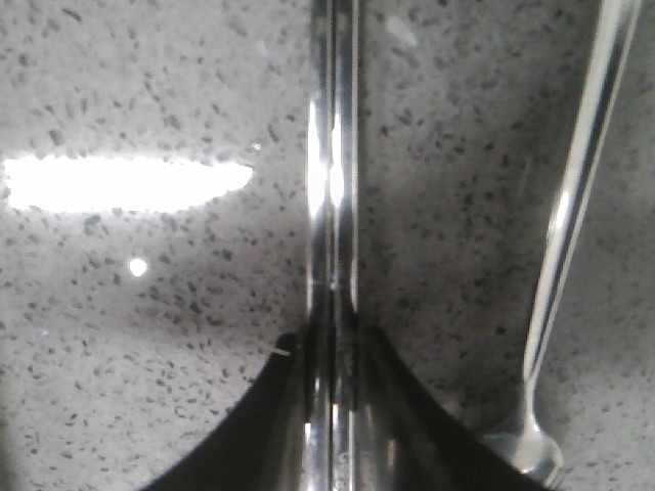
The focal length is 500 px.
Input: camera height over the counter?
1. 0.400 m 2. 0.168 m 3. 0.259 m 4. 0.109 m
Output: 4
